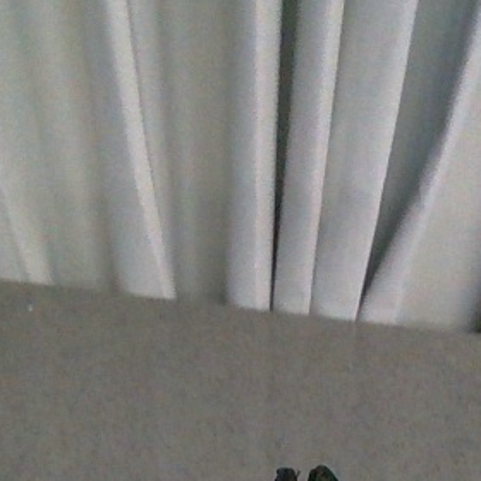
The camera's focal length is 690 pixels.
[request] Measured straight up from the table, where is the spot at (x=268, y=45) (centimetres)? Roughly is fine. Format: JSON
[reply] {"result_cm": 22}
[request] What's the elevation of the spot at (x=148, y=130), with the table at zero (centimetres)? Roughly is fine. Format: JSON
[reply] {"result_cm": 15}
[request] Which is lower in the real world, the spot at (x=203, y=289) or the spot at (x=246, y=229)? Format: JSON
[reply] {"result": "spot at (x=203, y=289)"}
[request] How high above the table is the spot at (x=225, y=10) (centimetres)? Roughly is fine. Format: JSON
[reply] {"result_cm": 24}
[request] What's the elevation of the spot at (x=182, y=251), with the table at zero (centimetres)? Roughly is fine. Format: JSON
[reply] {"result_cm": 4}
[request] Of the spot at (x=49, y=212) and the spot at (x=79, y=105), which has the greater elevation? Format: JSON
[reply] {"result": "spot at (x=79, y=105)"}
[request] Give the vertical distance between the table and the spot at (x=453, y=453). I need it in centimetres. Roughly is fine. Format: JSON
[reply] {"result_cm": 0}
